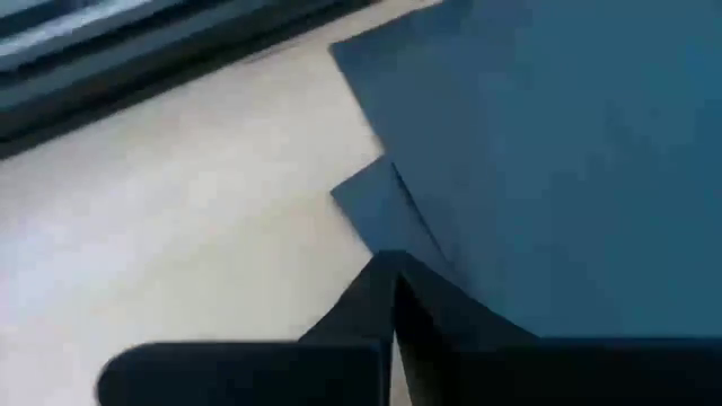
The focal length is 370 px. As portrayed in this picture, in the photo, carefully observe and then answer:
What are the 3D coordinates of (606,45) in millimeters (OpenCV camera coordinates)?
(108, -71, 161)

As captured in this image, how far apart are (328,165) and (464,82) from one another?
69 mm

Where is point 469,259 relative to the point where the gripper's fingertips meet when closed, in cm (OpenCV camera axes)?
(2.8, 0.0, 2.2)

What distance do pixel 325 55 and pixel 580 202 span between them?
11.7 cm

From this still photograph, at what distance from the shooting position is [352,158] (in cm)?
13.9

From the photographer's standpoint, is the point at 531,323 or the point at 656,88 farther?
the point at 656,88

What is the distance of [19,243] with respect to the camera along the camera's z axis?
0.127 meters

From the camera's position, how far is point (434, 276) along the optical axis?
86 mm

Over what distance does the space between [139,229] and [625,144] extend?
0.192 meters

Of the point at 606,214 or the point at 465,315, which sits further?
the point at 606,214

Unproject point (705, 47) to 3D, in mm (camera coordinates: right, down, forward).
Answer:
(147, -68, 156)

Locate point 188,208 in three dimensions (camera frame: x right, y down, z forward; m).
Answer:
(-0.063, 0.001, 0.131)

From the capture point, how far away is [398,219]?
5.35 inches

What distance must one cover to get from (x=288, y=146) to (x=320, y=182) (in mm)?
19

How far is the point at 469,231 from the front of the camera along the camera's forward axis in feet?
0.445

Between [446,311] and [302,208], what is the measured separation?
2.98 inches

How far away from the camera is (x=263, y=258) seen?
0.126m

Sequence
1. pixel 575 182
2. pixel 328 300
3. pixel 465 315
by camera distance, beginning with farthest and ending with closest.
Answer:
1. pixel 575 182
2. pixel 328 300
3. pixel 465 315

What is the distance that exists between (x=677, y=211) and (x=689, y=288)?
0.030 meters

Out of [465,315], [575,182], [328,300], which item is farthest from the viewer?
[575,182]

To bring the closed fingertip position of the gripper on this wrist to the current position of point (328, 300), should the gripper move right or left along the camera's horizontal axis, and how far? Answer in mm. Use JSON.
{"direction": "left", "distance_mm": 22}

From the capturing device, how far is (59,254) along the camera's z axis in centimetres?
12.6

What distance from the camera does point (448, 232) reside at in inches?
5.31

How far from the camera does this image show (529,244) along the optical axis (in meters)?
0.136

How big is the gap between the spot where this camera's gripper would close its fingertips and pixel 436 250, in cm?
2.8

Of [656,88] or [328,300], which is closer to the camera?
[328,300]

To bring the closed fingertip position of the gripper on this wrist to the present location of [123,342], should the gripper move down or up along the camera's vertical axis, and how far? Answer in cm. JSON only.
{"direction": "down", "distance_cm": 2.6}
